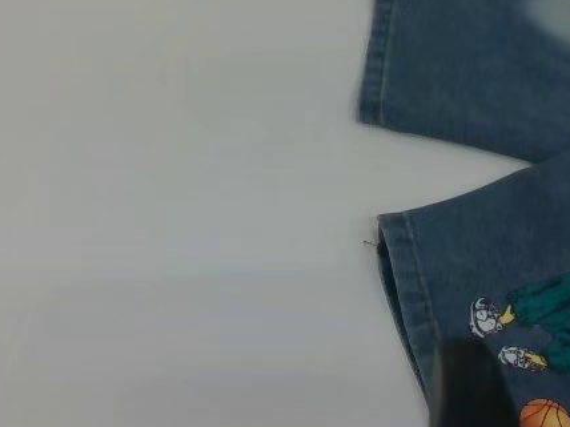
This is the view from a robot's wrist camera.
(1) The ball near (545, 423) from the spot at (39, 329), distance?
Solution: 11.5 inches
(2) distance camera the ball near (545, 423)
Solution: 17.2 inches
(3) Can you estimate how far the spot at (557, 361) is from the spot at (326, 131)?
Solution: 8.7 inches
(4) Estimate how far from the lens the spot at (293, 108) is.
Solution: 23.1 inches
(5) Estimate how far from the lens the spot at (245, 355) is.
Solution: 18.7 inches
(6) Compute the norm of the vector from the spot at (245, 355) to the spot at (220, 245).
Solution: 3.1 inches
